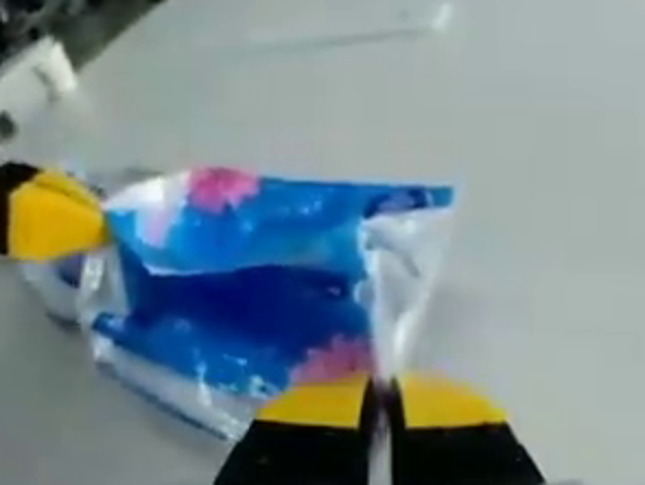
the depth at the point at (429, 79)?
288 mm
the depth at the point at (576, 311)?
153 mm
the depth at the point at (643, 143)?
183 mm
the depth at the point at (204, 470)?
172 mm
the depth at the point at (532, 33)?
279 mm
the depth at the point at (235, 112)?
362 mm
